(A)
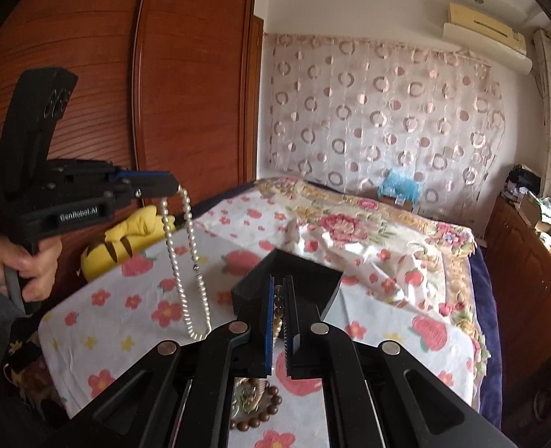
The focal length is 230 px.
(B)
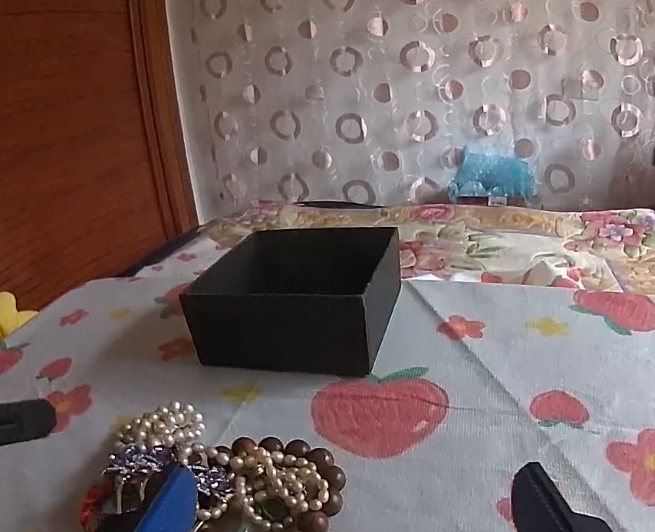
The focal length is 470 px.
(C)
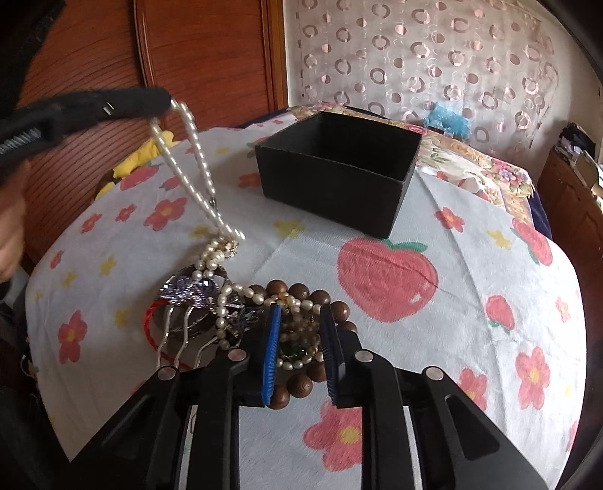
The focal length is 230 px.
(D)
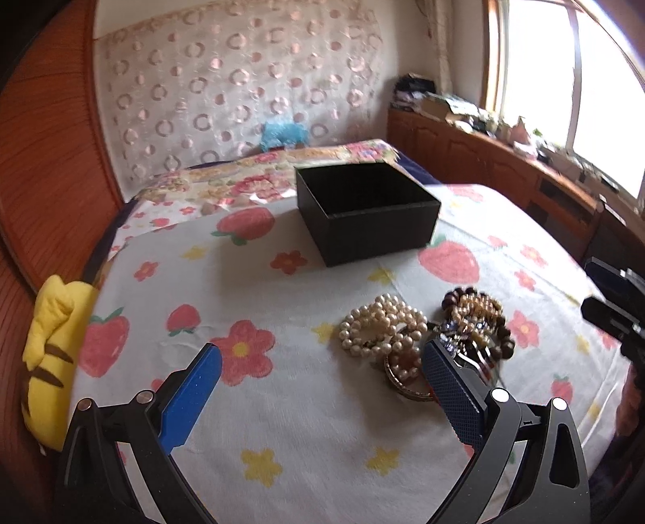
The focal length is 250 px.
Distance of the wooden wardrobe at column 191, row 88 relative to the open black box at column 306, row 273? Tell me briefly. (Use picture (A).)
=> roughly 39.4 in
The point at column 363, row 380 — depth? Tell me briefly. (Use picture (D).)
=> About 6.2 in.
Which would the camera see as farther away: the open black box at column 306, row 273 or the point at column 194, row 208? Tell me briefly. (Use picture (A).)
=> The point at column 194, row 208, by depth.
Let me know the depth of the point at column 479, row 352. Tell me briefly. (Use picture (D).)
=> Approximately 5.8 in.
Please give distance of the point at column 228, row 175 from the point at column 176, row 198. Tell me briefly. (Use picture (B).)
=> About 37.4 in.
